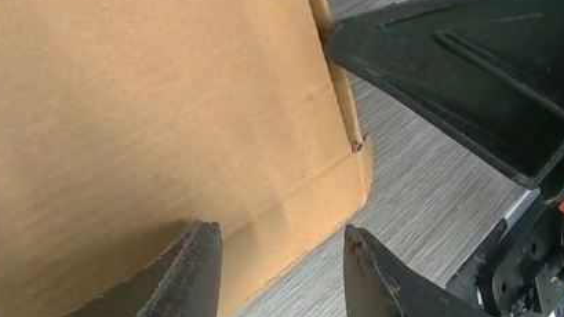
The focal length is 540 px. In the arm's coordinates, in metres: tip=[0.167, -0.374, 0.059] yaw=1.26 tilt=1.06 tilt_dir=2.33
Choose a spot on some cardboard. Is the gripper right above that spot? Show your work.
Cardboard: pixel (47, 124)
Spot straight below the gripper: (240, 229)
Gap right in the picture ~ -0.057 m
Gap up in the picture ~ 0.029 m
Picture right, in the arm's axes = (cos(yaw), sin(yaw)) = (cos(1.26), sin(1.26)) = (0.306, 0.952)
Picture up, in the arm's axes = (-sin(yaw), cos(yaw)) = (-0.952, 0.306)
Move = gap right * picture right + gap up * picture up = -0.057 * (0.306, 0.952) + 0.029 * (-0.952, 0.306) = (-0.045, -0.045) m
Target = tip + move = (0.167, -0.374) + (-0.045, -0.045) = (0.122, -0.419) m
Distance to move = sqrt((-0.045)**2 + (-0.045)**2) = 0.064 m
Lined up (within 0.02 m)? 0.064 >= 0.02, so no
